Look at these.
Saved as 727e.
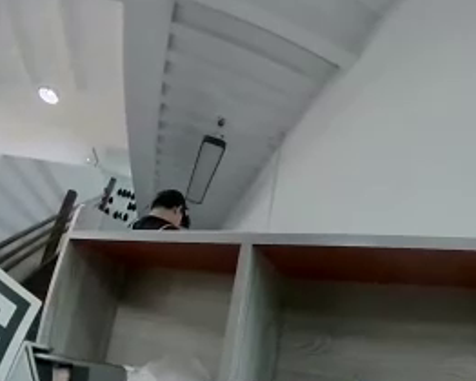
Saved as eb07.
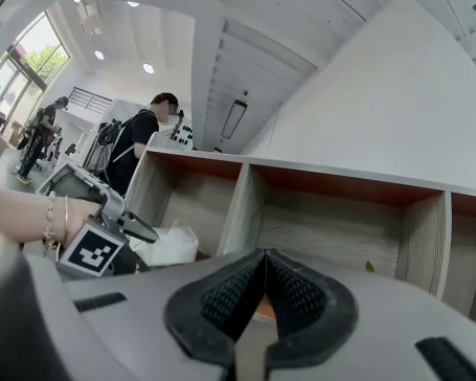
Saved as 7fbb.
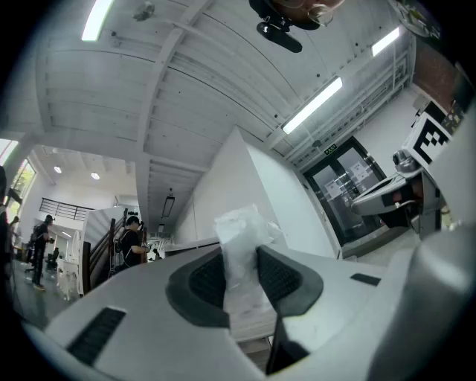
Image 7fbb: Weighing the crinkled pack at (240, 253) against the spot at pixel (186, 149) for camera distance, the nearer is the crinkled pack at (240, 253).
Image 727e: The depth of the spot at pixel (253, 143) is 8.3 feet.
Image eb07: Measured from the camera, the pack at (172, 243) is 0.9 feet away.
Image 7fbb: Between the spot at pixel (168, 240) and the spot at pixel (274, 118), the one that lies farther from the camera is the spot at pixel (168, 240).
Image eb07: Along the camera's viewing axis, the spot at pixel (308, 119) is 3.8 feet out.
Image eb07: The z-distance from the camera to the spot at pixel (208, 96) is 7.6 feet.
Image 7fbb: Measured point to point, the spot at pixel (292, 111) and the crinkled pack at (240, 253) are 7.4 feet apart.
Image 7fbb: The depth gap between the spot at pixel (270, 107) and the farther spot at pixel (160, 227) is 7.4 feet.
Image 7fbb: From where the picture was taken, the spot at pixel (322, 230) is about 5.2 feet away.
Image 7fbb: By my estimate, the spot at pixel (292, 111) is 5.3 feet from the camera.
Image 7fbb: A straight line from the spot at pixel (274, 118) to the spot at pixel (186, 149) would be 5.3 feet long.
